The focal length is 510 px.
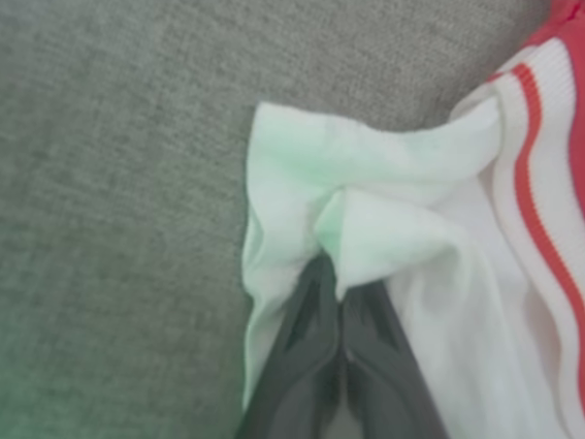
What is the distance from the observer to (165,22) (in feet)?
0.300

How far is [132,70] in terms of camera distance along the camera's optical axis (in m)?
0.090

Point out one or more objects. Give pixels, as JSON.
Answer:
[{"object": "white sleeve", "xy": [357, 181]}]

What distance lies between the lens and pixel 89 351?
0.290 ft

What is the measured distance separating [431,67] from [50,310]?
0.092 metres

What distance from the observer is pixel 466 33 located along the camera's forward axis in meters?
0.118

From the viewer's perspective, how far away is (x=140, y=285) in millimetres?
92

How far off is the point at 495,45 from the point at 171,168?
0.085 m

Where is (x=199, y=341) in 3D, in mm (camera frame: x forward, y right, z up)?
(95, -17, -22)

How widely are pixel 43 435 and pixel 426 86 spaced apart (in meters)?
0.100

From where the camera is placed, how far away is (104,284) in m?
0.089

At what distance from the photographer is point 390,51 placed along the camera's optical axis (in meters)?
0.111

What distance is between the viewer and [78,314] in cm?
8.8

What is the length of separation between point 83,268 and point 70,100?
0.028 m

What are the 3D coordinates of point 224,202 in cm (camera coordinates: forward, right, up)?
(9.7, -1.3, 0.3)
